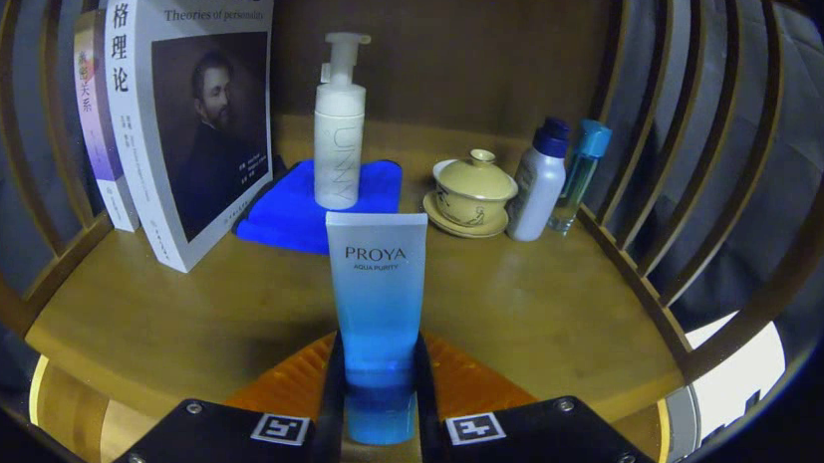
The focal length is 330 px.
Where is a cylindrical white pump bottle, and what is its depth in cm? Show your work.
Position in the image: (339, 124)
Edges: (314, 120), (364, 122)
Apparent size = sqrt((364 - 314)**2 + (122 - 120)**2) = 50 px
True size ~ 4.1 cm
Distance from the camera = focal length * true size / apparent size = 330 * 4.1 / 50 = 27.1 cm
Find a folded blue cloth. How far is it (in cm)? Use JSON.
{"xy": [291, 210], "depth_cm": 27.8}
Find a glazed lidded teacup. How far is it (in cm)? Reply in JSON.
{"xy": [471, 191], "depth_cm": 26.8}
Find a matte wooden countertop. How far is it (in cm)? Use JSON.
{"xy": [150, 324], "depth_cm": 17.3}
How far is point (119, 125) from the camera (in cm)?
15.2
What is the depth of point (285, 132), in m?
0.37
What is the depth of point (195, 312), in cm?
19.2
